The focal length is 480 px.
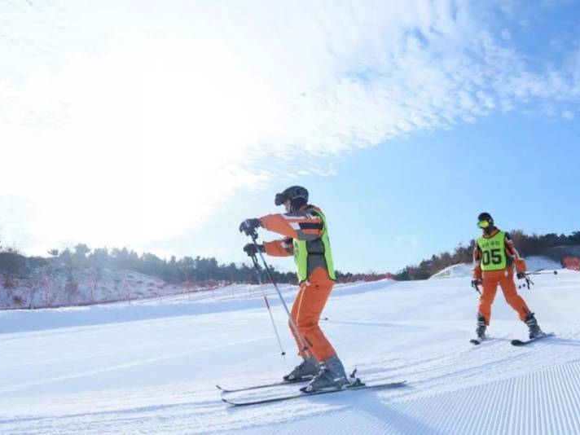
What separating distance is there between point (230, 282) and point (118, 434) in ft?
153

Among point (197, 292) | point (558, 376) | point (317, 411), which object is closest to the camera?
point (317, 411)

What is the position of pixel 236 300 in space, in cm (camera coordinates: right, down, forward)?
(-260, 409, 2372)

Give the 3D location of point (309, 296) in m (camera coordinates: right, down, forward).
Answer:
(0.17, 0.72, 4.40)

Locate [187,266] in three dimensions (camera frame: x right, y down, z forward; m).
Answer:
(-11.71, 5.67, 55.83)

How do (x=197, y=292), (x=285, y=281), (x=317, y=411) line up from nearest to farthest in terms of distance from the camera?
(x=317, y=411), (x=197, y=292), (x=285, y=281)

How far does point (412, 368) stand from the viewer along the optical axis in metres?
4.93

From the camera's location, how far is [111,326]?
1552 centimetres

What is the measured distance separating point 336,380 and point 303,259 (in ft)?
3.58

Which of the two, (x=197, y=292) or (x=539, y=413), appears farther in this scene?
(x=197, y=292)

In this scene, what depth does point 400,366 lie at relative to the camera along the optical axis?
5127 millimetres

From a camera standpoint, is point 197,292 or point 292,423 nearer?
point 292,423

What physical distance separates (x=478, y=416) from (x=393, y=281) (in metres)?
30.1

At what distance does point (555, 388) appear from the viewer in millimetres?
3570

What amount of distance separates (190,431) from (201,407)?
66 cm

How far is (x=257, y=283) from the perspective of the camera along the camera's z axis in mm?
39504

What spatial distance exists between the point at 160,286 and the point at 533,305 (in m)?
39.2

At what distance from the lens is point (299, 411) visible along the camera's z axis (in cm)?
338

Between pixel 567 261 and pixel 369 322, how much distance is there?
133 ft

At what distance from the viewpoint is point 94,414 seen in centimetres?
367

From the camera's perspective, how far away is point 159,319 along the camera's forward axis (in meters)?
17.2

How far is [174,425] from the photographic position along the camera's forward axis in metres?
3.22

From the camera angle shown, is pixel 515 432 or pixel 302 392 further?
pixel 302 392
